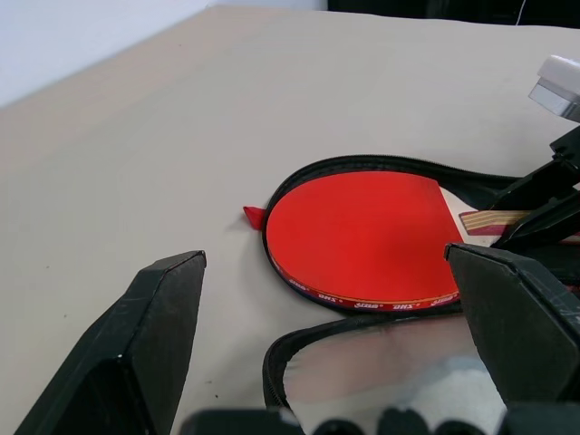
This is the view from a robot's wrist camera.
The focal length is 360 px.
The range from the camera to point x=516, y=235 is 23.0 centimetres.
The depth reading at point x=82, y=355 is 5.9 centimetres.
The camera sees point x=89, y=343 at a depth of 6.1 centimetres.
